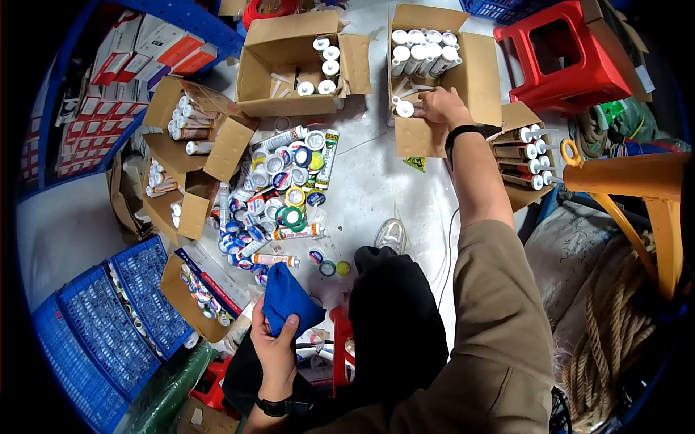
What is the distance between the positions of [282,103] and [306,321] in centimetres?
54.3

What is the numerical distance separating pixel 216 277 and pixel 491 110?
1250 millimetres

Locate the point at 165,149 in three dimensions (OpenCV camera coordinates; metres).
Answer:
(-0.712, -0.238, 0.560)

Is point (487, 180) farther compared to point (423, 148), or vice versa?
point (423, 148)

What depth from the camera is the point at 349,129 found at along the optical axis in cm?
75.3

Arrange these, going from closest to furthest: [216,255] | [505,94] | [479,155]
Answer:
1. [479,155]
2. [505,94]
3. [216,255]

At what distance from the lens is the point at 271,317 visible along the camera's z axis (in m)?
0.30

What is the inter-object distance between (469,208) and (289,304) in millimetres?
311

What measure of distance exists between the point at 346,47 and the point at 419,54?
202mm

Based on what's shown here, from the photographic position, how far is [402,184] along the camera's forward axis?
31.35 inches

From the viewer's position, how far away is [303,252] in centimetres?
87.6

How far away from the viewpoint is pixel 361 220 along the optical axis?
825 millimetres

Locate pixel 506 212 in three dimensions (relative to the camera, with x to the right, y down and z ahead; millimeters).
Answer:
(202, -2, 259)

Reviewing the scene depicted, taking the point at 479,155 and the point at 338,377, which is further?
the point at 338,377

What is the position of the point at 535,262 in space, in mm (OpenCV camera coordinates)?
(643, 178, 612)

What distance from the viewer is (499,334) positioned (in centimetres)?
15.6

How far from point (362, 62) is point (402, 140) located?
27.3 cm

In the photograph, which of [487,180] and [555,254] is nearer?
[487,180]

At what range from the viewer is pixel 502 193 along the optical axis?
10.58 inches

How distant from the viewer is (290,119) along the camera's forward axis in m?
0.75

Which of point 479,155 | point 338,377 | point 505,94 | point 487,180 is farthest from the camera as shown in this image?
point 505,94

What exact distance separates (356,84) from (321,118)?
20.0 centimetres

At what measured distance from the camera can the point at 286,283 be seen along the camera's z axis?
1.048 ft
